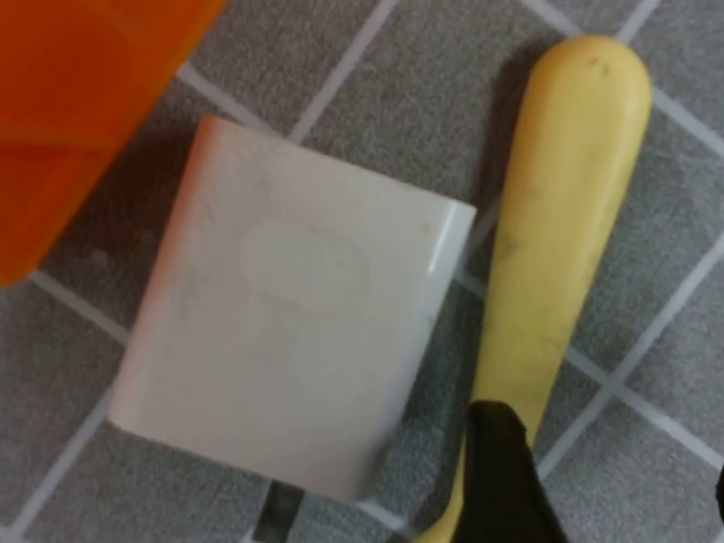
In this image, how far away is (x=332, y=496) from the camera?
10.7cm

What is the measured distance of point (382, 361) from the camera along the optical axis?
10.6 centimetres

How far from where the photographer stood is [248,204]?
10.2 centimetres

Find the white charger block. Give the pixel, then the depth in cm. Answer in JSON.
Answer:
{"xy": [294, 306], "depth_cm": 10.4}

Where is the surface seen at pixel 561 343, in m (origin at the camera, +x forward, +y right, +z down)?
(0.126, 0.037, 0.010)

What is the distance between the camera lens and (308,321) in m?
0.104

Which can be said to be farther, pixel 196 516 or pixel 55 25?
pixel 196 516

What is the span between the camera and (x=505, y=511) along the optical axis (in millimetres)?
78

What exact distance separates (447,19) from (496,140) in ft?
0.077

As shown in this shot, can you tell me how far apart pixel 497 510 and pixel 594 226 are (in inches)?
2.40

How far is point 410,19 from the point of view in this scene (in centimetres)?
12.6

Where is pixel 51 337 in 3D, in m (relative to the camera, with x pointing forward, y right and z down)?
(0.132, -0.058, 0.010)

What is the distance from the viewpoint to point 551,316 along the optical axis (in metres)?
0.124

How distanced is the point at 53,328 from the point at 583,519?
0.110 meters

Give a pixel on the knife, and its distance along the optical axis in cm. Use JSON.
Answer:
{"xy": [554, 226], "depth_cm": 12.1}

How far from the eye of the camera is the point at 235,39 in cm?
12.6

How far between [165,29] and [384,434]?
0.244 feet
